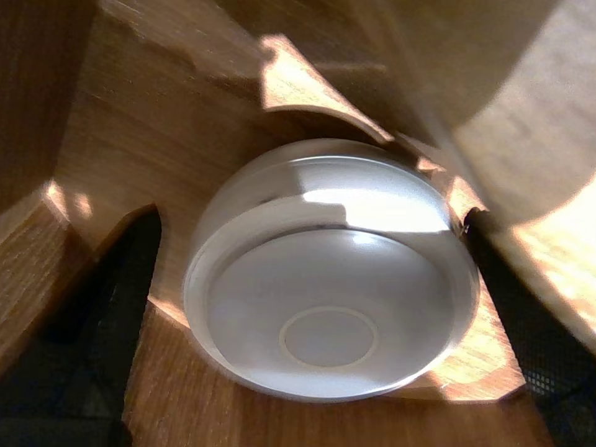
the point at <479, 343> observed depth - 0.224 m
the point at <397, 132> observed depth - 0.145 m
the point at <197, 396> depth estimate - 0.199 m
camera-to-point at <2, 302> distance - 0.132 m
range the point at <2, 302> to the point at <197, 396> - 0.105 m
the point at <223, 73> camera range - 0.132 m
